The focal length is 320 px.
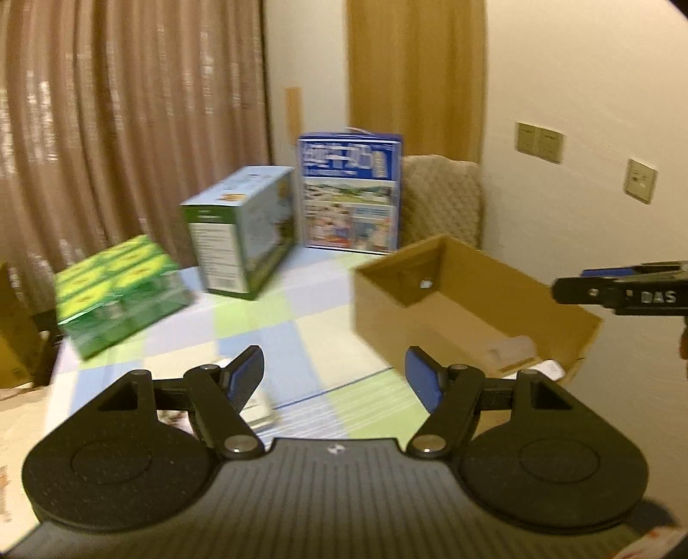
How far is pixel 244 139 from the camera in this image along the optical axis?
143.7cm

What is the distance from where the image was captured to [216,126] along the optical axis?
127.0cm

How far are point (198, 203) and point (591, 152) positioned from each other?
0.948m

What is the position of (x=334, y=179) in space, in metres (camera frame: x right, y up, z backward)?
(-0.004, 0.211, -0.698)

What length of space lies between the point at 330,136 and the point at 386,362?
18.63 inches

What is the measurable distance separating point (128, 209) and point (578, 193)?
175.6 centimetres

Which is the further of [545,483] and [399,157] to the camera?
[399,157]

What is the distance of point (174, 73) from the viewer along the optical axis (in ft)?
3.604

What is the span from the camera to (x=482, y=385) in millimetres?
87

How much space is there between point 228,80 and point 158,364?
4.329ft

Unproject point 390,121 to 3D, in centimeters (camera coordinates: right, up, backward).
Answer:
(14.2, 40.1, -77.3)

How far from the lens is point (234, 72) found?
1.238 meters

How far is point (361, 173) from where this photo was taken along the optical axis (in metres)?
0.674

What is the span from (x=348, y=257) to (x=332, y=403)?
407 millimetres

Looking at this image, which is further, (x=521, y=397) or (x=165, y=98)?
(x=165, y=98)

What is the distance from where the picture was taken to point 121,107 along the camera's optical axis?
3.410 feet

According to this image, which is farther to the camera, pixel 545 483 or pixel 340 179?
pixel 340 179

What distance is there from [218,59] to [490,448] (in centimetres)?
157.9

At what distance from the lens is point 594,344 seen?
2.333ft

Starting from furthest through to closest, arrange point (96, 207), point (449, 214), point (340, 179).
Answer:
1. point (96, 207)
2. point (449, 214)
3. point (340, 179)

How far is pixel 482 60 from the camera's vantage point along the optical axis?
0.784 metres

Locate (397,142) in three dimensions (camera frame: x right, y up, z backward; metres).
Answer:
(0.126, 0.273, -0.619)

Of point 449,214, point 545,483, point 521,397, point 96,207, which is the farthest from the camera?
point 96,207
